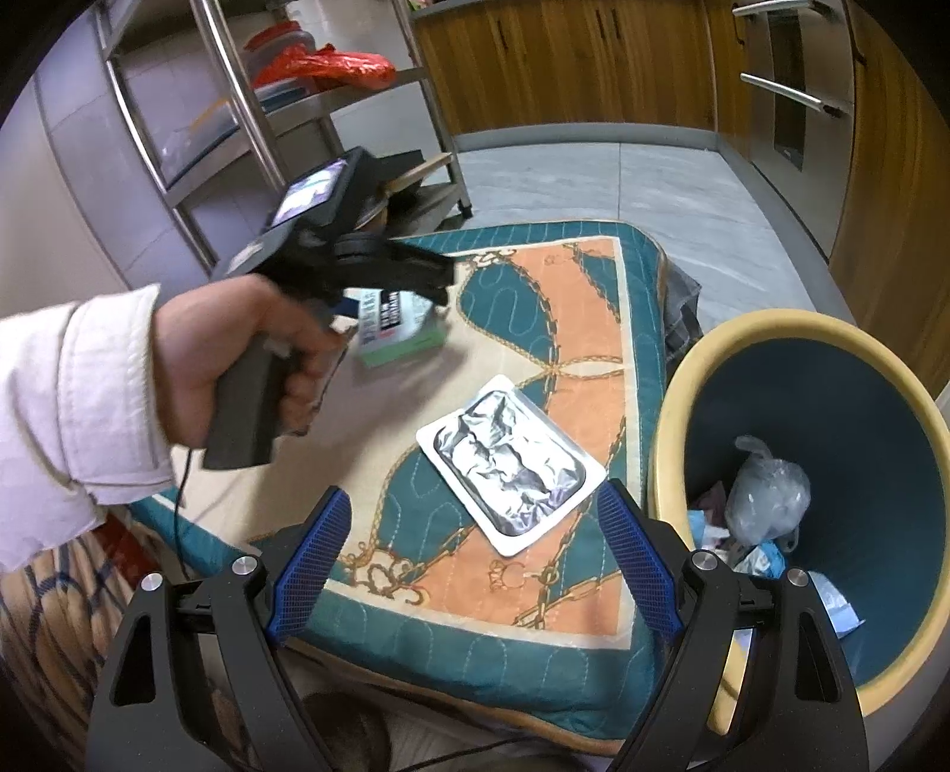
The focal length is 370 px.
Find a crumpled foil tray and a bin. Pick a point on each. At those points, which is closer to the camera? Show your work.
Crumpled foil tray: at (511, 460), depth ≈ 19.3 cm
Bin: at (700, 379), depth ≈ 17.2 cm
Comparison: 17.2 < 19.3
Closer: bin
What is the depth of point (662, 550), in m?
0.077
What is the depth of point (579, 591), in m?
0.148
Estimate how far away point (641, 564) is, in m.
0.081
